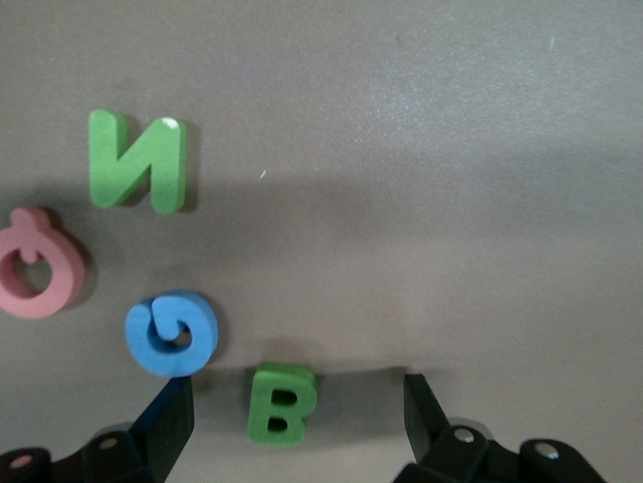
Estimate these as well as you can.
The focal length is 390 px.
What distance lies between the green letter located at column 155, row 156 and the tips of the gripper? -> 105 millimetres
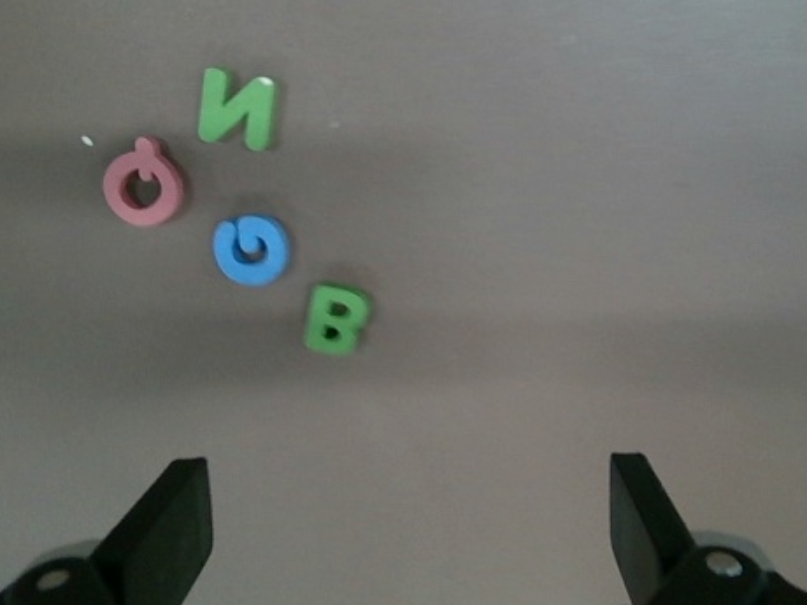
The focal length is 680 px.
What distance lies between the green letter located at column 253, row 104 and the tips of the gripper? -> 177 millimetres
